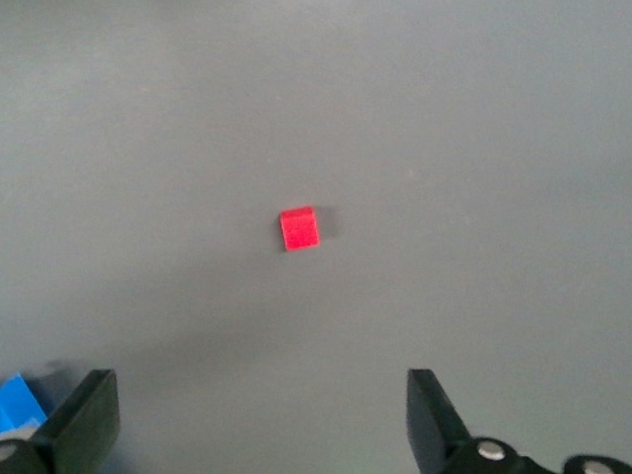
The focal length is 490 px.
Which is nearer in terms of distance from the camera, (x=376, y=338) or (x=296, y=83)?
(x=296, y=83)

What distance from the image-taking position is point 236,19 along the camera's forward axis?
1.598 ft

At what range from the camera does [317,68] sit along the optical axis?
508 millimetres

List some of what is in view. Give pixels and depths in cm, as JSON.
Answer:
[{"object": "red cube", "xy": [300, 227], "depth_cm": 52.6}]

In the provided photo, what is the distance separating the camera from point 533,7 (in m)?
0.51

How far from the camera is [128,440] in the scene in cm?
61.2

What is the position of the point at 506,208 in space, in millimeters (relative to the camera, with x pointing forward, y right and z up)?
(569, 214, 33)

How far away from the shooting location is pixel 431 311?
0.60 meters

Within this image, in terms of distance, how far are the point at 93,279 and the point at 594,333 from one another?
0.60m

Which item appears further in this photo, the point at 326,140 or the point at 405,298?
the point at 405,298

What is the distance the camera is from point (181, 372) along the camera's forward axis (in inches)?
23.29

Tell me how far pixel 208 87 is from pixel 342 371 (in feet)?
1.20

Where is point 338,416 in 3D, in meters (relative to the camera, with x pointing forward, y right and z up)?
(0.626, 0.027, -0.222)

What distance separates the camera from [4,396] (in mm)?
534

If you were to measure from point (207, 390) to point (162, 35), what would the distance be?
1.348 feet

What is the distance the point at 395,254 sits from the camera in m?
0.57

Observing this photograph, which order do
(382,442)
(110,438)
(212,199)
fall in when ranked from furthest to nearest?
1. (382,442)
2. (212,199)
3. (110,438)

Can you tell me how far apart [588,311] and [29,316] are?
26.03 inches
